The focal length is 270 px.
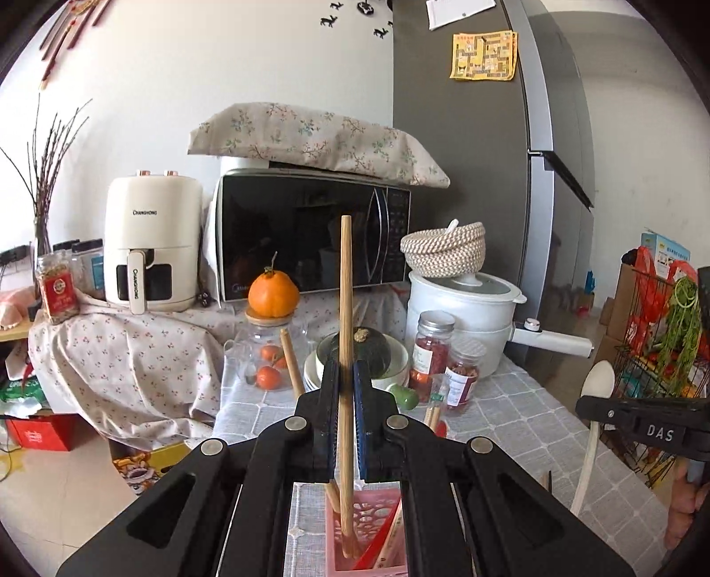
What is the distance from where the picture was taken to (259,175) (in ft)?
1.475

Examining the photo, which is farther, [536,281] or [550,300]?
[550,300]

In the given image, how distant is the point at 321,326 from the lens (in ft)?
2.186

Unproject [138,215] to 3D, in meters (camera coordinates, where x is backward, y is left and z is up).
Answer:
(-0.391, 0.401, 0.162)

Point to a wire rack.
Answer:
(656,337)

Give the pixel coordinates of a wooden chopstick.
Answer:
(345, 311)

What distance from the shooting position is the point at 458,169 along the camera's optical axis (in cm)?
71.3

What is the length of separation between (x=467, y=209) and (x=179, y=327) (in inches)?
31.32

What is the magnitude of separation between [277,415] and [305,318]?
29.2 centimetres

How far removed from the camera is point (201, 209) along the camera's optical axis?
1.723ft

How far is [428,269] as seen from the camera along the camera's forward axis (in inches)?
19.08

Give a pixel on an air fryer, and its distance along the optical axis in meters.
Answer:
(150, 244), 0.419 meters

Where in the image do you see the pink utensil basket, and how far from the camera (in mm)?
(368,528), 180 mm

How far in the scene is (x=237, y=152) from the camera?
37.9 centimetres

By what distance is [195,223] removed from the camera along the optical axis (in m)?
0.507

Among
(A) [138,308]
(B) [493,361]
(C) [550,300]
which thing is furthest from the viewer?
(C) [550,300]

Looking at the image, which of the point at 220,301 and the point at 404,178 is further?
the point at 404,178

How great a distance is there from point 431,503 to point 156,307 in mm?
569

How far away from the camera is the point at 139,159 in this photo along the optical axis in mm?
555

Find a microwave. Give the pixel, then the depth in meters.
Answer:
[310,240], 0.559 meters

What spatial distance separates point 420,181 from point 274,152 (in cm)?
36.4

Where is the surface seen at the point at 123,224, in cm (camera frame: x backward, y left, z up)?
(-38.0, 43.5, 14.5)
